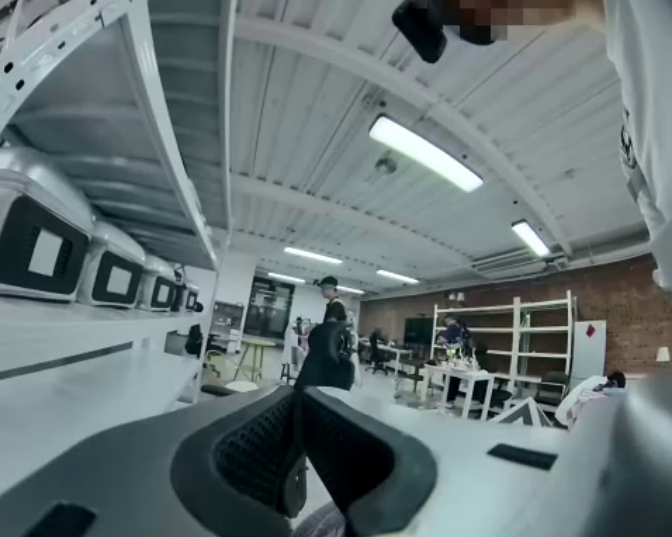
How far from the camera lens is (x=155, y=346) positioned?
4.692 feet

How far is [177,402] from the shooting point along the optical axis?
1.368 m

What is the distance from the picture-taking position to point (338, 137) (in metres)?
1.993

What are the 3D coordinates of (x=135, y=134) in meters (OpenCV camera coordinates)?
(-0.423, -0.314, 0.300)

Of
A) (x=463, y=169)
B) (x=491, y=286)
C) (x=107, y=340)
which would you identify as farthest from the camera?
(x=491, y=286)

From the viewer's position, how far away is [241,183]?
2.602 metres

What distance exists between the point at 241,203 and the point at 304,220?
3.741ft

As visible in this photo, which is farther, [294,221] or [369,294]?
[369,294]

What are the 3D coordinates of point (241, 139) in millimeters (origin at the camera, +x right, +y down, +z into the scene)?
(-998, -1465, 2028)

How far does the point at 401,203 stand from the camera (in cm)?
297.5

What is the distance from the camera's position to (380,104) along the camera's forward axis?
5.255 feet

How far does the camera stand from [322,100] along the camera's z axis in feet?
5.247

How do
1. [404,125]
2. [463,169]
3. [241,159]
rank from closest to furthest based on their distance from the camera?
1. [404,125]
2. [463,169]
3. [241,159]

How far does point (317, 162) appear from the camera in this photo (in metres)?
2.368

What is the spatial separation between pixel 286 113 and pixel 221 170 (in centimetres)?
116.5

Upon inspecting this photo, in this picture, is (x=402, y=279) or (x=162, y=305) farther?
(x=402, y=279)

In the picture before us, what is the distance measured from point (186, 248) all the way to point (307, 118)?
162.1 centimetres

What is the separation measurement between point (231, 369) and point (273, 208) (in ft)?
9.381

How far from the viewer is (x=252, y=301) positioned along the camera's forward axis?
4540mm

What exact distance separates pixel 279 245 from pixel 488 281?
4.732 meters

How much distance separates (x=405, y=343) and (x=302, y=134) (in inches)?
182.77

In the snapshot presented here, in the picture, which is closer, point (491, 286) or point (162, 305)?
point (162, 305)

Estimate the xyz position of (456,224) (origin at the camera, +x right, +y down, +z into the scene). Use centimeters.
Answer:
(190.2, -70.1, 323.2)
